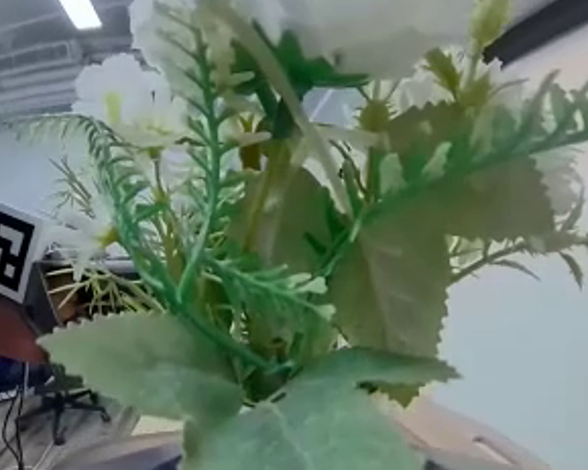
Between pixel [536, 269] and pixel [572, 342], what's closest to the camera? Pixel [572, 342].
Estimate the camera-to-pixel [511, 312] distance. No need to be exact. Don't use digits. Seven hundred sixty millimetres.
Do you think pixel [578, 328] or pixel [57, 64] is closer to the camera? Pixel [578, 328].
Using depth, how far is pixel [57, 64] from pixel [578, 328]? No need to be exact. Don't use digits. Three thousand six hundred seventy-one millimetres.
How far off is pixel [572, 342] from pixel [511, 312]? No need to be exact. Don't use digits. Two hundred six millimetres.
